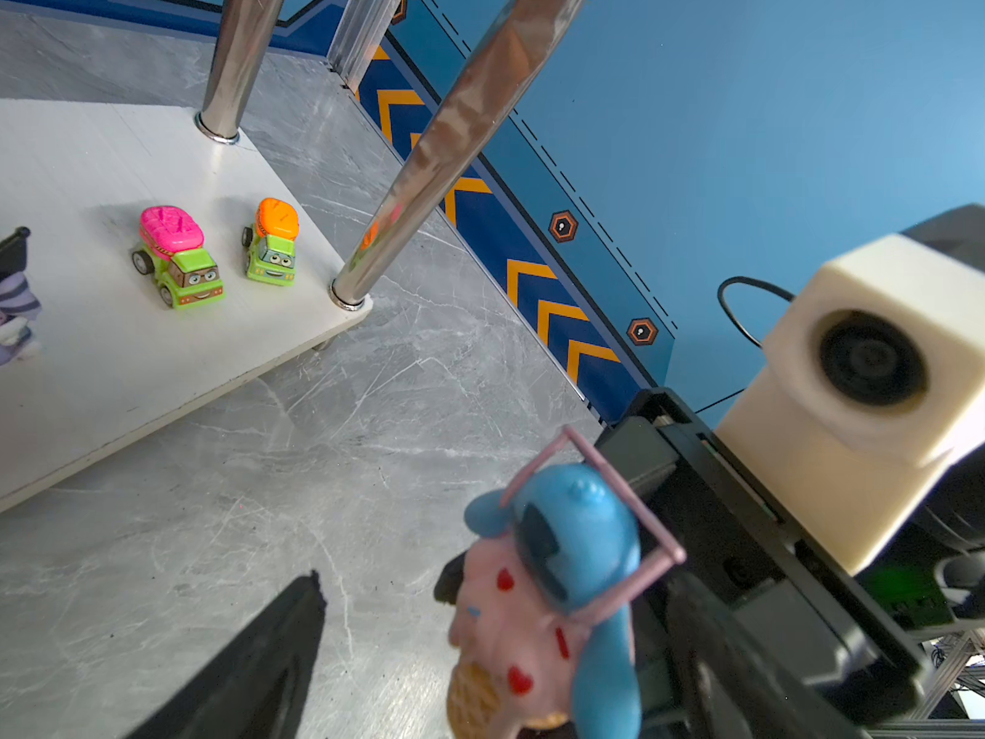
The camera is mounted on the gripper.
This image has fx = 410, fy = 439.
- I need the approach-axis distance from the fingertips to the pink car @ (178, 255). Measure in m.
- 0.175m.
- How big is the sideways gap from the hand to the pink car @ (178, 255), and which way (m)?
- Left 0.175m.
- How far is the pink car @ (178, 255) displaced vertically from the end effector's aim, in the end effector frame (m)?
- Up 0.033m.
